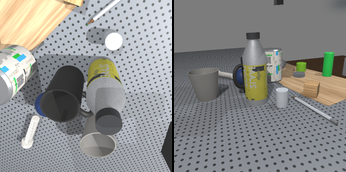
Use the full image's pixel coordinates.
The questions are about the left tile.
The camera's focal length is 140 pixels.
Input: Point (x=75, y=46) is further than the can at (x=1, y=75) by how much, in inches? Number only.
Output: 3.4
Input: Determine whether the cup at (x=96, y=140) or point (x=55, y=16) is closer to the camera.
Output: point (x=55, y=16)
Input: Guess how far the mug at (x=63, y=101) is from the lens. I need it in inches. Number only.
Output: 11.7
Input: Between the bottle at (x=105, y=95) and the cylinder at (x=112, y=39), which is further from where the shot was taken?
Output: cylinder
